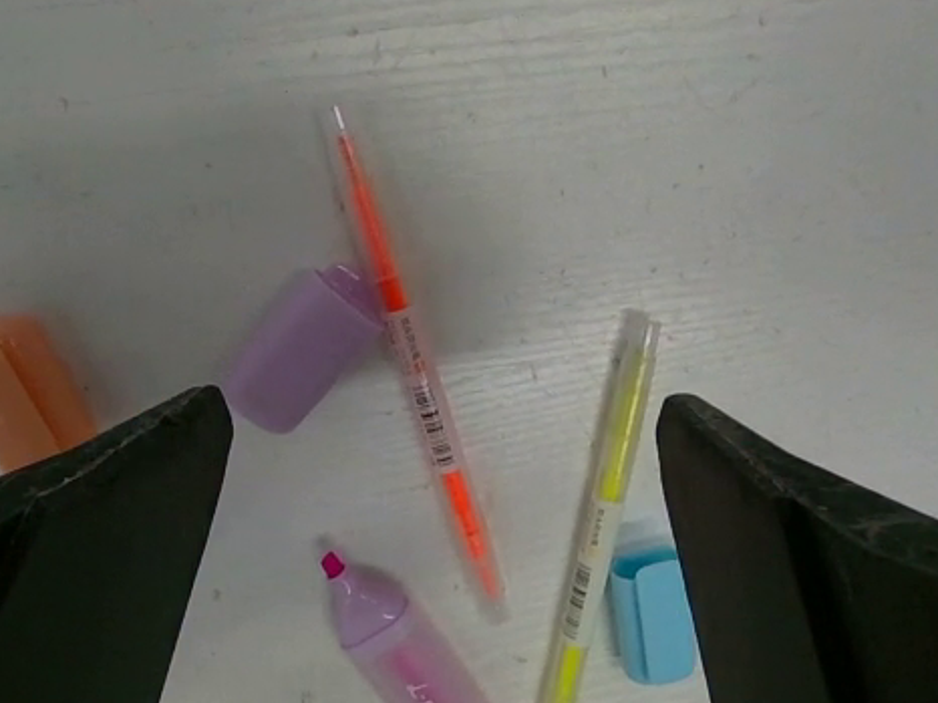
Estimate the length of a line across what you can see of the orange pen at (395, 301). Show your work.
Real size ≈ 15.4 cm
Opposite edges: (334, 110), (496, 612)
Size in the image = √((496 - 334)² + (612 - 110)²) = 527 px
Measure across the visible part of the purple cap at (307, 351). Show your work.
Real size ≈ 2.5 cm
Opposite edges: (266, 312), (336, 379)
Size in the image = √((336 - 266)² + (379 - 312)²) = 97 px
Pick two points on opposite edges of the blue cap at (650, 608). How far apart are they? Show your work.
Real size ≈ 4.1 cm
Opposite edges: (639, 547), (665, 684)
Size in the image = √((665 - 639)² + (684 - 547)²) = 139 px
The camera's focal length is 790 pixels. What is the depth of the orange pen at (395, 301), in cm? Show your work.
Distance = focal length · real size / size in the image = 790 · 15.4 / 527 = 23.1 cm
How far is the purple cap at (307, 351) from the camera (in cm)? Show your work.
Distance = focal length · real size / size in the image = 790 · 2.5 / 97 = 20.4 cm
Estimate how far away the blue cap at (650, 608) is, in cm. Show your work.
Distance = focal length · real size / size in the image = 790 · 4.1 / 139 = 23.3 cm
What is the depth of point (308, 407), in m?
0.20
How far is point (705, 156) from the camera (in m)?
0.22
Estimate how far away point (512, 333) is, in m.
0.22
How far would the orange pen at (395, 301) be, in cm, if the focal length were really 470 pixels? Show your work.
Distance = focal length · real size / size in the image = 470 · 15.4 / 527 = 13.7 cm
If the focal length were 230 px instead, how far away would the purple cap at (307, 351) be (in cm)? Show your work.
Distance = focal length · real size / size in the image = 230 · 2.5 / 97 = 5.9 cm
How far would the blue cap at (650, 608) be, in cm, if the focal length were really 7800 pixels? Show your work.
Distance = focal length · real size / size in the image = 7800 · 4.1 / 139 = 230.1 cm
